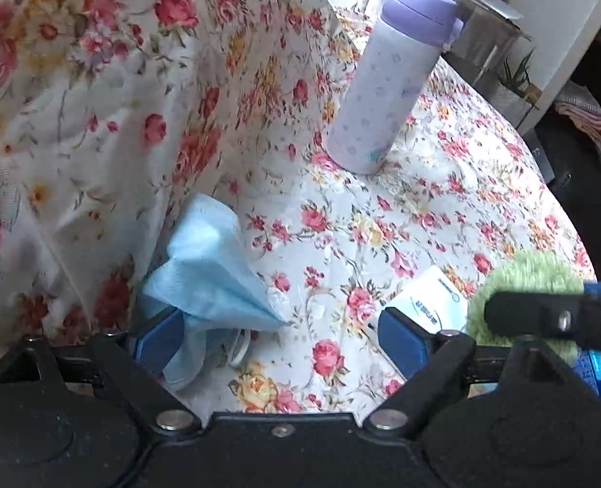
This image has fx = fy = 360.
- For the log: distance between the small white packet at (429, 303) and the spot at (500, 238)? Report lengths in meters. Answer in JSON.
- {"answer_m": 0.189}
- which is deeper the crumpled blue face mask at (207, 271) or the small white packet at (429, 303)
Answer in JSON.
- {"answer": "small white packet"}
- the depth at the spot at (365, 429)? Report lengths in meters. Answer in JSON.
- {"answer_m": 0.061}
